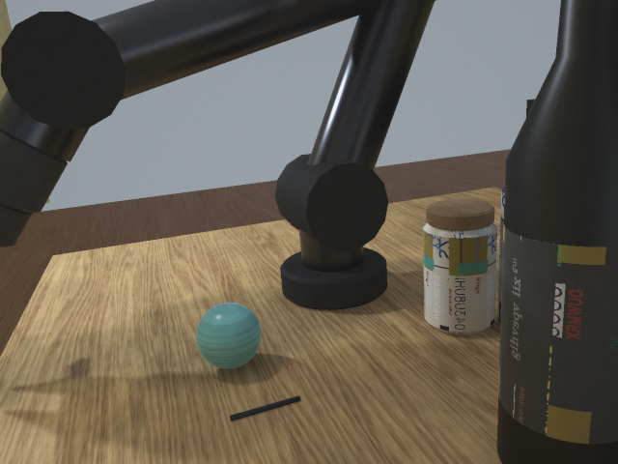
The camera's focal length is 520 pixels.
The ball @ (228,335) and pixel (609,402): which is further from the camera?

The ball @ (228,335), by depth.

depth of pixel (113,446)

Around 0.364 meters.

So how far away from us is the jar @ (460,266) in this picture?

Roughly 0.453 meters.

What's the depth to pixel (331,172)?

Maybe 0.514 meters.

